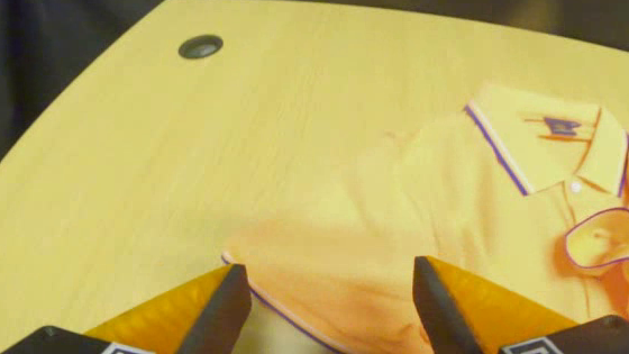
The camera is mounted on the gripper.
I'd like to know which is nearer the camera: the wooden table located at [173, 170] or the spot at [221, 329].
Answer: Going with the spot at [221, 329].
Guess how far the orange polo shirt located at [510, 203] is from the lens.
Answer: I'd estimate 25 centimetres.
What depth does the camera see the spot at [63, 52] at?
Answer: 62 centimetres, roughly.
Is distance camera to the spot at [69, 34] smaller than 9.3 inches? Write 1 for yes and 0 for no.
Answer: 0
